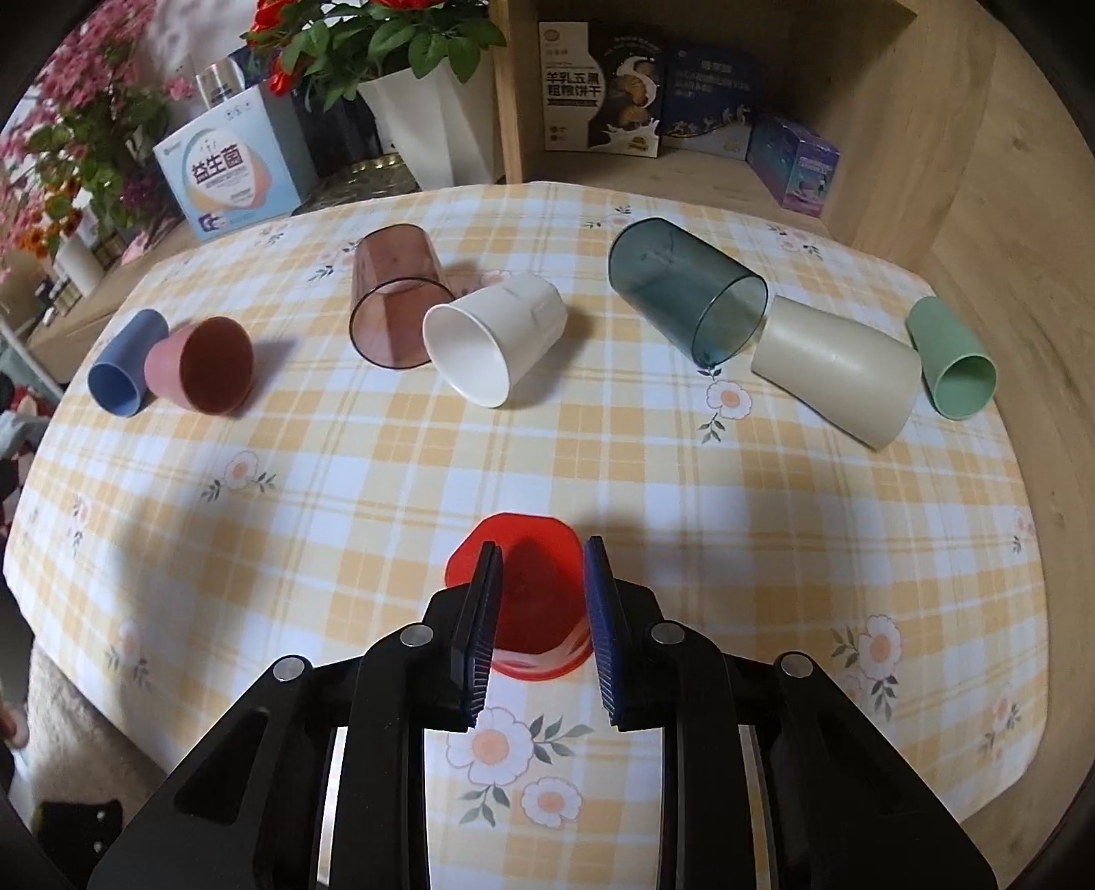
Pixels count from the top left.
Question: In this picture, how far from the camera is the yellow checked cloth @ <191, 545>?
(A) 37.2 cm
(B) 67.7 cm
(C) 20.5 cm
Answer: C

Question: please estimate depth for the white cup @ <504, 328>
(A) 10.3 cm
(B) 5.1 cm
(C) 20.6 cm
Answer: C

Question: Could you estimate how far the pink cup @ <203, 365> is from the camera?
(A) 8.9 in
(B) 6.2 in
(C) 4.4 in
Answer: A

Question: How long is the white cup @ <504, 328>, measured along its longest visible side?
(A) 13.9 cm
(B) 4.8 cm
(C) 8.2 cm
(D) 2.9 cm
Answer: C

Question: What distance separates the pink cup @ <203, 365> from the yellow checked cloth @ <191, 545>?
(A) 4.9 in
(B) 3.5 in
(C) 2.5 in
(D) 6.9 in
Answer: A

